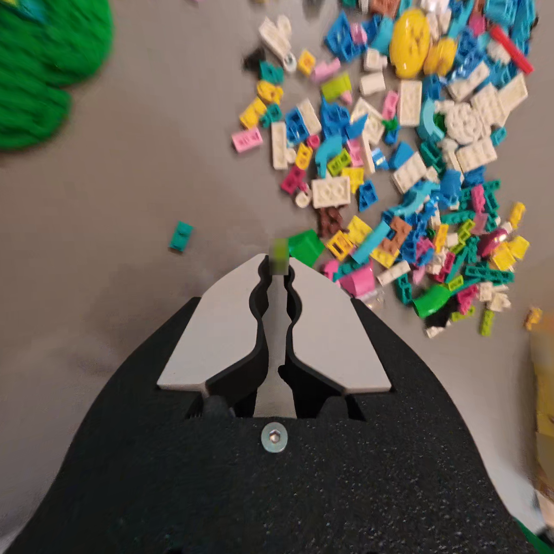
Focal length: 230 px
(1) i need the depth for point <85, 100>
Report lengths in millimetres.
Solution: 115
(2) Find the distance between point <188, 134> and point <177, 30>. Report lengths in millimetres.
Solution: 48
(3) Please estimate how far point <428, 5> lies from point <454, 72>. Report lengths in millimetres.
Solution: 42
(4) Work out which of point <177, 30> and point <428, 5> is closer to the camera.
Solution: point <177, 30>
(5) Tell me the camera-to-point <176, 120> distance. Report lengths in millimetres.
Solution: 126
